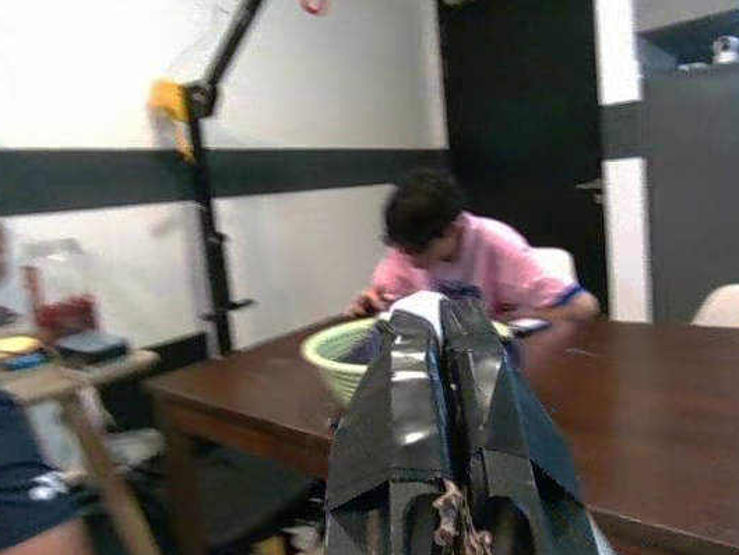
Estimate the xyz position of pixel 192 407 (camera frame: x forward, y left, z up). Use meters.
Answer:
(0.947, 0.294, -0.215)

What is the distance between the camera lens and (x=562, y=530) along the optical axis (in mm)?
67

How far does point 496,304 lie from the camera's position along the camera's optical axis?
4.649 ft

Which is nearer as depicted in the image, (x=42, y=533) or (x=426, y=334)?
(x=426, y=334)

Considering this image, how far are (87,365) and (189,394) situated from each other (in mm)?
251

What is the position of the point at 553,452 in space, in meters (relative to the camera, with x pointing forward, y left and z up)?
(0.075, -0.024, -0.023)

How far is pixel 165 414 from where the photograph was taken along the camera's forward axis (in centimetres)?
100.4

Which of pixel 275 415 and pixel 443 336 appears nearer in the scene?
pixel 443 336

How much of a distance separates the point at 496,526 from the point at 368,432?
0.020 metres

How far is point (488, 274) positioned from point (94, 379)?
35.22 inches

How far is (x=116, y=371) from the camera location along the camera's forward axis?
1073mm

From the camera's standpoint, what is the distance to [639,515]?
51.9 cm

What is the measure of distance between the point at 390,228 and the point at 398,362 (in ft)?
3.917

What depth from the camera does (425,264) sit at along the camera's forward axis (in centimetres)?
136.4

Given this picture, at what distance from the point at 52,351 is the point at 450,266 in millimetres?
922

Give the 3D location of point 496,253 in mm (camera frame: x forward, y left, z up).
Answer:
(1350, -308, 59)

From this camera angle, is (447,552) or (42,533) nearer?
(447,552)

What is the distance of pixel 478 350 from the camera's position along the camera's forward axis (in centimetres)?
8.4

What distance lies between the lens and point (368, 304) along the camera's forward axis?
54.17 inches

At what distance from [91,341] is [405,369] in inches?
46.52

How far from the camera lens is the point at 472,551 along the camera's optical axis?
69 mm
